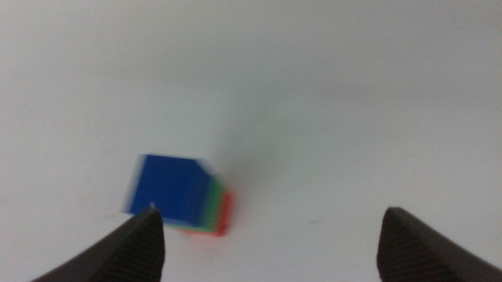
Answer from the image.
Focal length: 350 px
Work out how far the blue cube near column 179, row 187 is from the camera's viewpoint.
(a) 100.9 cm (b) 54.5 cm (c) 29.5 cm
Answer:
(c)
